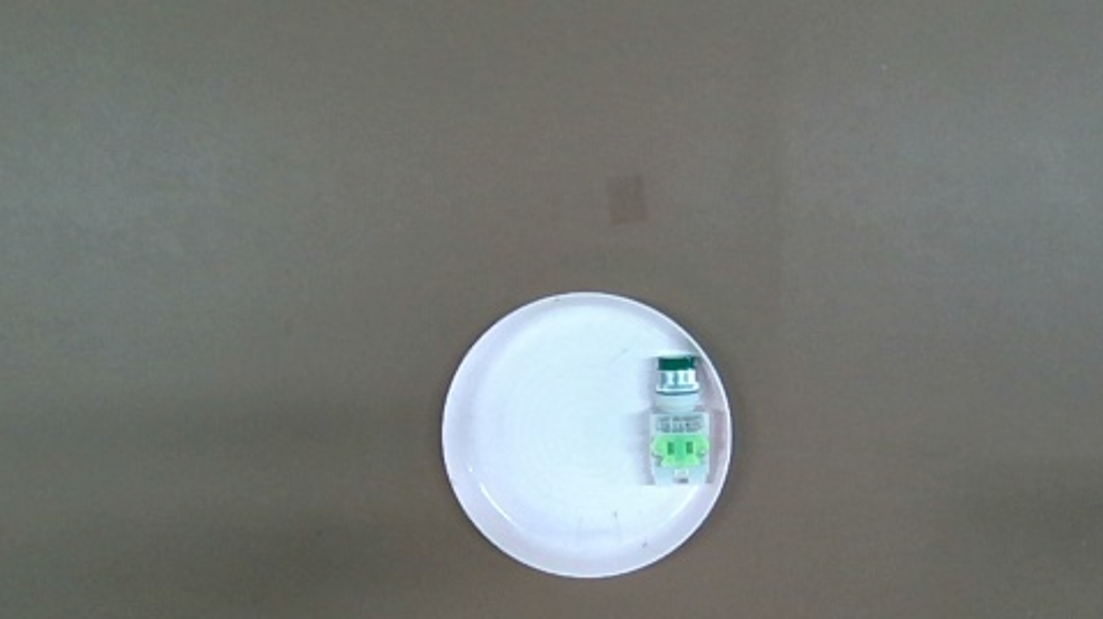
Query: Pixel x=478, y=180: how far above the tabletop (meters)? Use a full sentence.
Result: Measured up from the tabletop, pixel x=478, y=180 is at 0.000 m.
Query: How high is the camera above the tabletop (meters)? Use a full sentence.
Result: The lens's height over the tabletop is 0.580 m.
